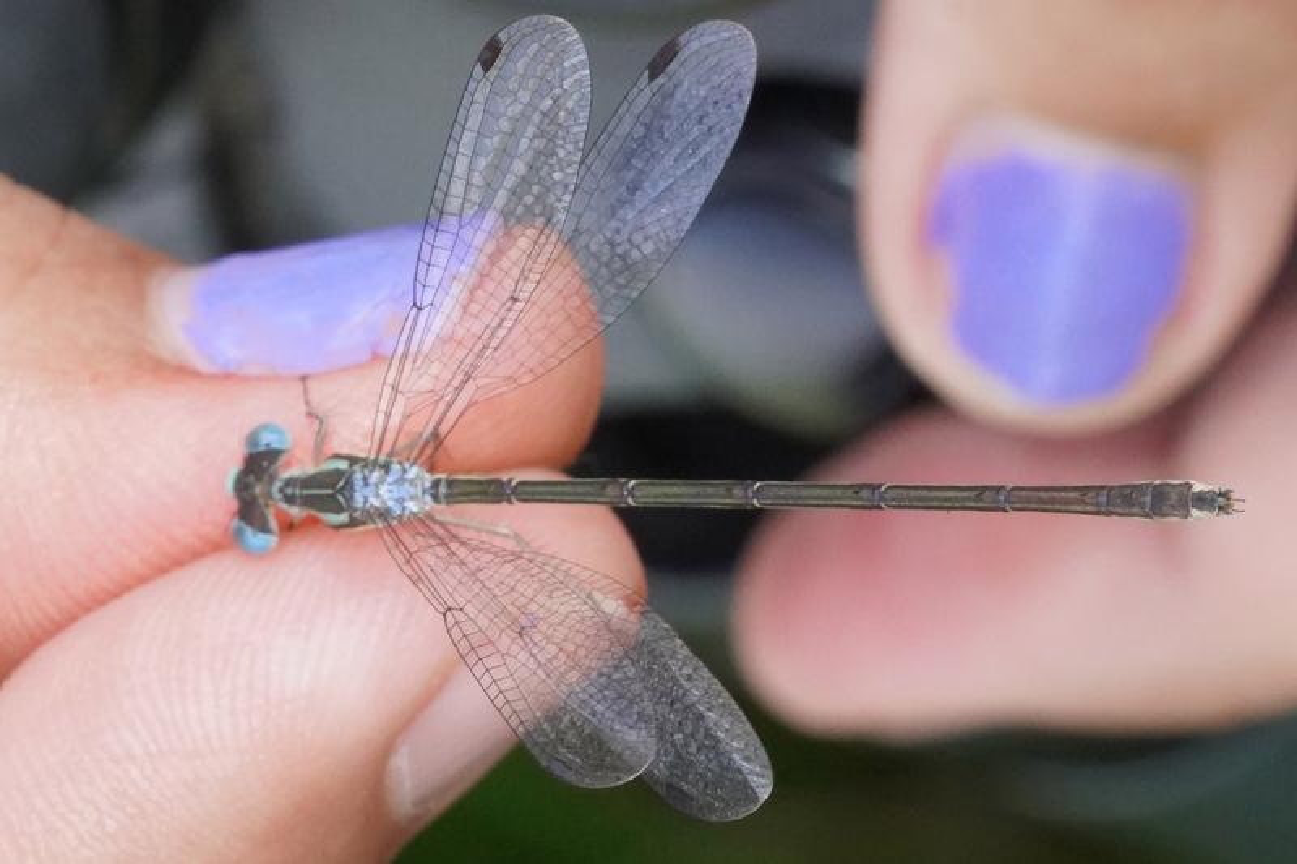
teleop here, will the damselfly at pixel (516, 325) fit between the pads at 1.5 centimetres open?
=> no
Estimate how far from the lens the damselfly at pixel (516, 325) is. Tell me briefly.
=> The depth is 9.6 centimetres.
